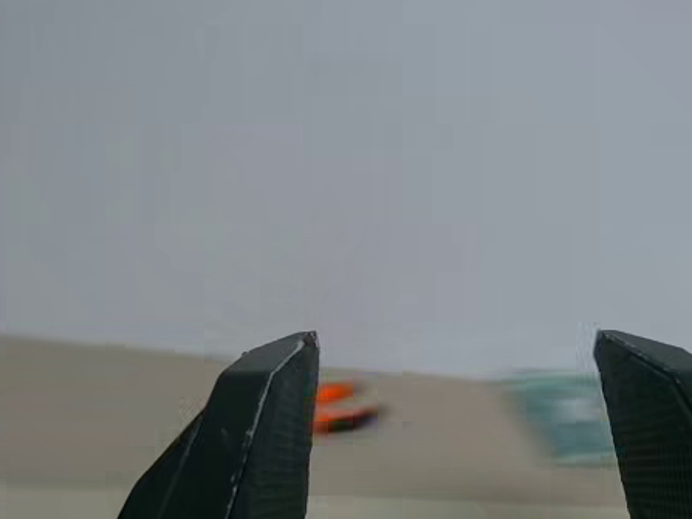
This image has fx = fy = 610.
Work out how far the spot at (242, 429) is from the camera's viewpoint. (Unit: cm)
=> 7 centimetres
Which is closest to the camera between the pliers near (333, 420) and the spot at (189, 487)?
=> the spot at (189, 487)
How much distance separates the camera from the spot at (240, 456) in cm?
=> 6 centimetres
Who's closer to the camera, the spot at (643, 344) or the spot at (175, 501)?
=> the spot at (175, 501)
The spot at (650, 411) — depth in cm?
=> 8 centimetres
